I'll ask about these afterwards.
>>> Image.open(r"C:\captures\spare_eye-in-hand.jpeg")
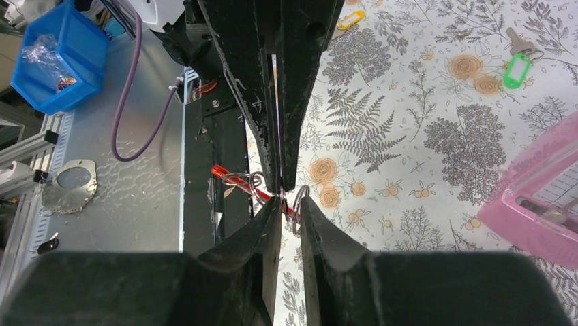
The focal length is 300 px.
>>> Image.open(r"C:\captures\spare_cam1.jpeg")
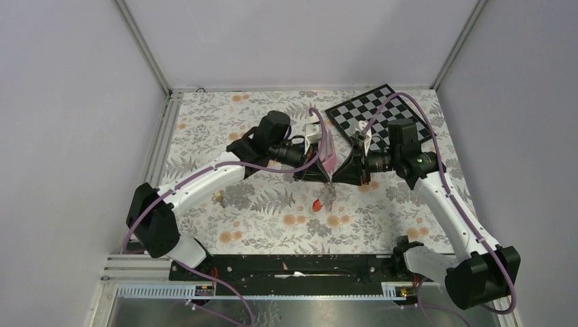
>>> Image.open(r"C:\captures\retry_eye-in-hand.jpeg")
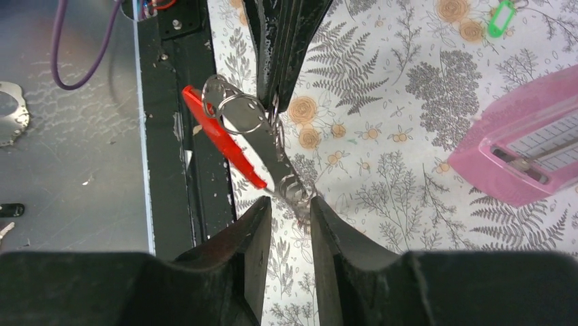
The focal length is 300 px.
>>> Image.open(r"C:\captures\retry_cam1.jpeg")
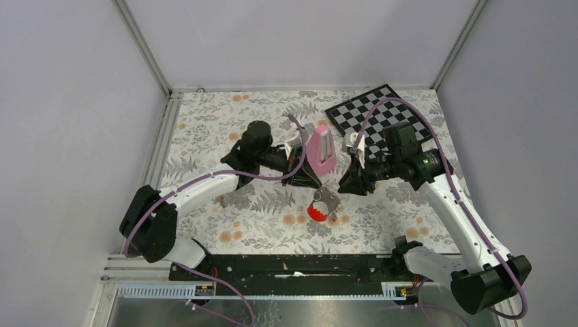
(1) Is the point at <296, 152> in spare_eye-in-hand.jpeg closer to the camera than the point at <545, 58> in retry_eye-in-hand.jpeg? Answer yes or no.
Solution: yes
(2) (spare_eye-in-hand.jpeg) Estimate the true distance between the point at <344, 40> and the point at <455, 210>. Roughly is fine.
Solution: 320 mm
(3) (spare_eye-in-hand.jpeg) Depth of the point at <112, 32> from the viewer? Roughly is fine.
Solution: 784 mm
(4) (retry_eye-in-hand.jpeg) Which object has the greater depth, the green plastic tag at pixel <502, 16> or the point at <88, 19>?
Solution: the point at <88, 19>
